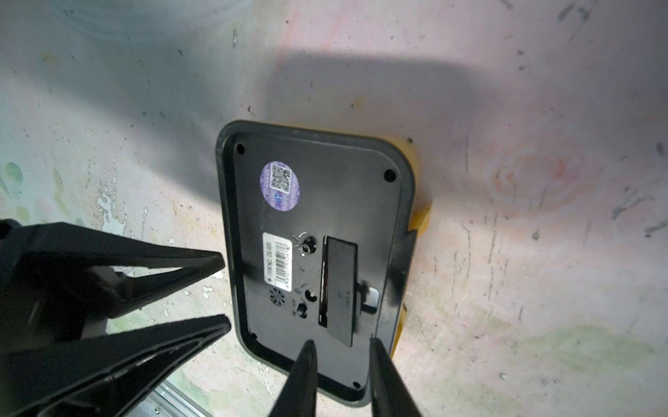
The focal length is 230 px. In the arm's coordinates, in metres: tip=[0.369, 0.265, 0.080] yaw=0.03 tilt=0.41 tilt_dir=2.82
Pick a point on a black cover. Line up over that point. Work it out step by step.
Black cover: pixel (338, 285)
Where the gripper would land: (360, 300)
Gap right in the image ≈ -0.013 m
Gap up in the image ≈ 0.005 m
Image right, in the arm's axes = (cos(yaw), sin(yaw)) = (cos(0.03), sin(0.03)) = (1.000, 0.030)
Image up, in the arm's axes = (-sin(yaw), cos(yaw)) = (-0.030, 1.000)
Move = gap right * image right + gap up * image up = -0.013 * (1.000, 0.030) + 0.005 * (-0.030, 1.000) = (-0.013, 0.005) m
Goal = tip + move = (0.369, 0.265) + (-0.013, 0.005) = (0.356, 0.270) m
Length of the move = sqrt((-0.013)^2 + 0.005^2) = 0.014 m
Lined up to begin with (within 0.02 m)? 0.014 < 0.02, so yes
